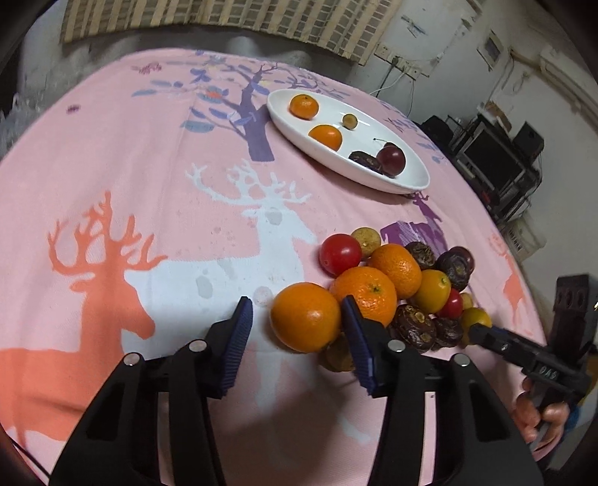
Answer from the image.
What depth would a depth sensor at the camera report for the surface at <406, 330>?
=> The distance between the lens and the surface at <406, 330> is 5.3 in.
Camera distance of the surface at <246, 69>?
=> The picture puts the surface at <246, 69> at a depth of 15.1 in.
quick q: the surface at <235, 157> under 16 in from the cam?
=> yes
Need the farther of the surface at <233, 121> and the surface at <376, 112> from the camera.
=> Of the surface at <233, 121> and the surface at <376, 112>, the camera is farther from the surface at <376, 112>.
How far from the camera would you say the surface at <445, 91> is?
=> The surface at <445, 91> appears at a camera distance of 39.2 in.
